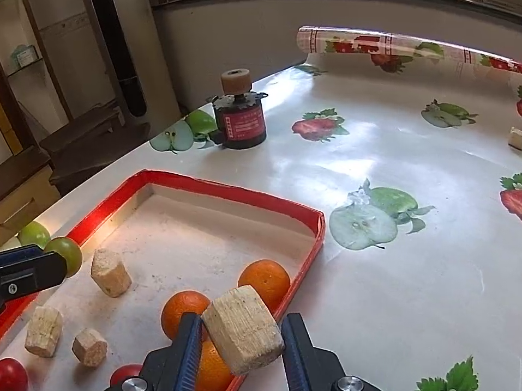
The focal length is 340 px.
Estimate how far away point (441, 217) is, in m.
0.261
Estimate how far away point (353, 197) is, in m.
0.299
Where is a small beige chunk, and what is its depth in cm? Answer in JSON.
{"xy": [516, 138], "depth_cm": 30.4}
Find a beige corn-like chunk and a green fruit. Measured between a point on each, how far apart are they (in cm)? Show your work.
Beige corn-like chunk: pixel (243, 338), depth ≈ 10.8 cm
Green fruit: pixel (67, 255), depth ≈ 17.8 cm
Offset across the image ≈ 10.4 cm
Depth offset = 17.8 - 10.8 = 7.0 cm
Total distance = √(offset across the image² + depth offset²) = √(10.4² + 7.0²) = 12.5 cm
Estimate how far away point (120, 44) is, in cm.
155.0
